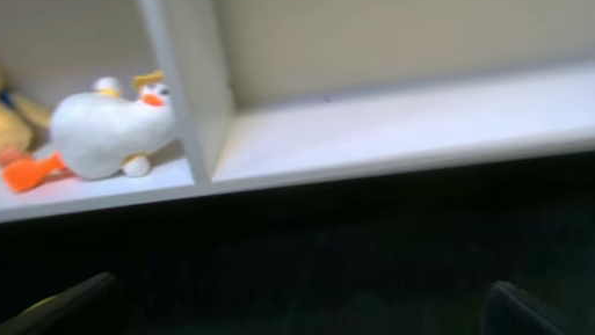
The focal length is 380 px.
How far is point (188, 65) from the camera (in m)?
0.321
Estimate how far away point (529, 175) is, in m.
0.361
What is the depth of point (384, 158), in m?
0.328
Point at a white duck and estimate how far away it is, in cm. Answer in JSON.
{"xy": [108, 135], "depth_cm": 33.8}
